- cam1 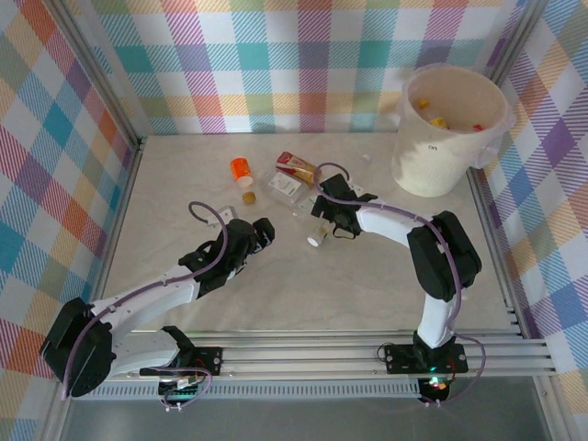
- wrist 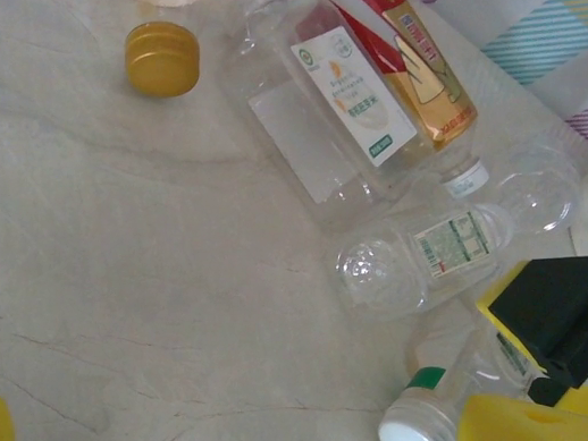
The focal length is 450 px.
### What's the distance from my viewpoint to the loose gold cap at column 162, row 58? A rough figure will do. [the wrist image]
22 cm

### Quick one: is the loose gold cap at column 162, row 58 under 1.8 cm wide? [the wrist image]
no

